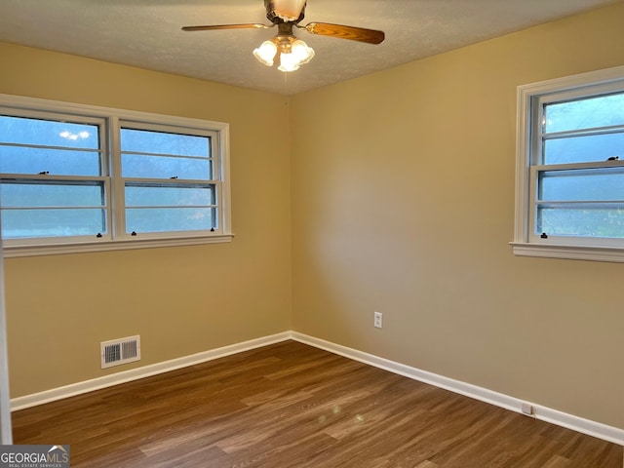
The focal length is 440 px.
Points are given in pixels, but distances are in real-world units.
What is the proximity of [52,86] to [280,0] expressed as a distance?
73.1 inches

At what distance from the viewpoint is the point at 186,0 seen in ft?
7.35

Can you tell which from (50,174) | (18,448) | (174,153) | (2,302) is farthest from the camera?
(174,153)

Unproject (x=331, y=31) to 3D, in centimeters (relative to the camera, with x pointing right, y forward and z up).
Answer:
(9, 211, 97)

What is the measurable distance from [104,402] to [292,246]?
213 centimetres

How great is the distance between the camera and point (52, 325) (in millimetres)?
3035

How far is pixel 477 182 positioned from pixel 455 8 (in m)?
1.11

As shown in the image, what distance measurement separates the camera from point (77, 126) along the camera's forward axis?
10.3 ft

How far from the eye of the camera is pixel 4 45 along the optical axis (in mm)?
2783

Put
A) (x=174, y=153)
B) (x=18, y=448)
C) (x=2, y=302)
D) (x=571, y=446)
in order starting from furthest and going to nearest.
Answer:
(x=174, y=153)
(x=571, y=446)
(x=18, y=448)
(x=2, y=302)

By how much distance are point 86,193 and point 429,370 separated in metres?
2.85

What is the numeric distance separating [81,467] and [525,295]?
2706 millimetres

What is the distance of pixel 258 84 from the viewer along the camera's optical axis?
3.84 meters

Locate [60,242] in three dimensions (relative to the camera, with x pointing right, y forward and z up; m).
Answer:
(-1.74, 3.05, -0.06)

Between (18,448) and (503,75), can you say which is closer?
(18,448)

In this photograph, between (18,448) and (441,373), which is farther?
(441,373)

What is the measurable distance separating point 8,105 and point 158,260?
56.9 inches

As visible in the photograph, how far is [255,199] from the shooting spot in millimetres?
4133

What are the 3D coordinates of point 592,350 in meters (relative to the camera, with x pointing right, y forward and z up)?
(1.61, 2.53, -0.67)

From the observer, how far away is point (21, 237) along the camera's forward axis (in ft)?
9.64

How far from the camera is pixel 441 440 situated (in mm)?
2523

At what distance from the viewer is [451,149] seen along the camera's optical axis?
3094 millimetres

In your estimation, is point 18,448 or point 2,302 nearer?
point 2,302
